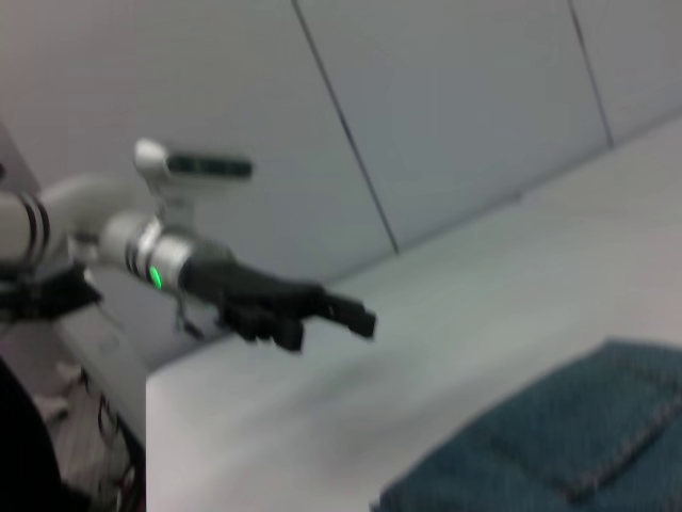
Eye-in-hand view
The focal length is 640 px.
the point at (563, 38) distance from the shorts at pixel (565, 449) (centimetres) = 70.5
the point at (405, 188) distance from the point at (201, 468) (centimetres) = 48.5
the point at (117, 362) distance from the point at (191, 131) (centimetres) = 91.6
